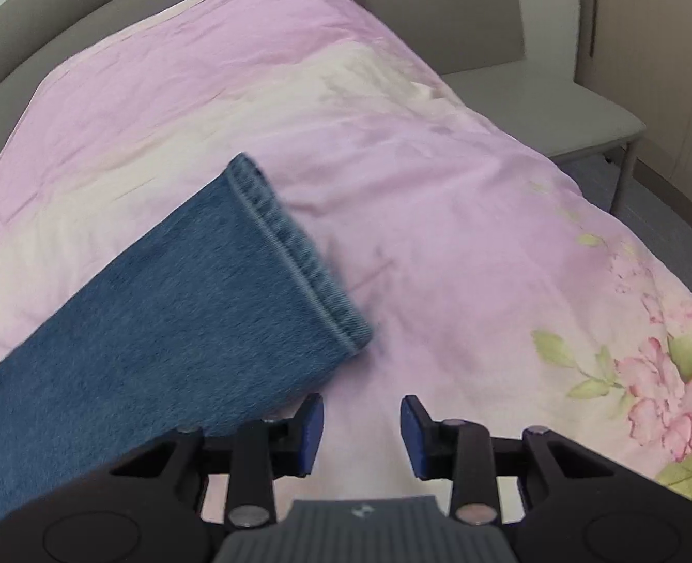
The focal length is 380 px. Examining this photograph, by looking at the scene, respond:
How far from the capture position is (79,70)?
0.51m

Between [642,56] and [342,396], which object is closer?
[342,396]

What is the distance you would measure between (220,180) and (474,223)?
200 millimetres

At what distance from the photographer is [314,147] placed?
1.027 ft

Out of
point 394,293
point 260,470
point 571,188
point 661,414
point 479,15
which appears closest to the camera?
point 260,470

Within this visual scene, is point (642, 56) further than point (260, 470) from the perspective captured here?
Yes

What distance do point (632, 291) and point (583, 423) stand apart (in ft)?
0.34

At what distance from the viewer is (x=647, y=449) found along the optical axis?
13.2 cm

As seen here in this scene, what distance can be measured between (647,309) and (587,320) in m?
0.05

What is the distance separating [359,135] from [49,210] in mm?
401

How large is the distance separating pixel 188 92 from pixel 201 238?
28.0 centimetres

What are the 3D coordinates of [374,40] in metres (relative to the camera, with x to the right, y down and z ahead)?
(0.037, -0.360, 0.490)

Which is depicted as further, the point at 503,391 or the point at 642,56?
the point at 642,56

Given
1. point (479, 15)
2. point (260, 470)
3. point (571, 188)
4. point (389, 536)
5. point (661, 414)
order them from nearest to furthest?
point (389, 536)
point (260, 470)
point (661, 414)
point (571, 188)
point (479, 15)

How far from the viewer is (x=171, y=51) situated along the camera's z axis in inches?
18.49

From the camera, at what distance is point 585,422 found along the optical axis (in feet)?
0.50

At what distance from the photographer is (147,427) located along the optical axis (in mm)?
195

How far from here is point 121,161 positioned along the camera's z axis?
389 mm

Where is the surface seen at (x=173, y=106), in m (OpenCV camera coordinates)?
(-0.220, -0.226, 0.418)

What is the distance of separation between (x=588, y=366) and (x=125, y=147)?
51.0 cm

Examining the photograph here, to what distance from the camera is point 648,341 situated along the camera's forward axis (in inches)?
6.72

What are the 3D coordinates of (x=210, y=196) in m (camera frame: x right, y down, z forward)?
(-0.109, -0.069, 0.292)

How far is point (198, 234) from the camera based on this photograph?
10.77 inches
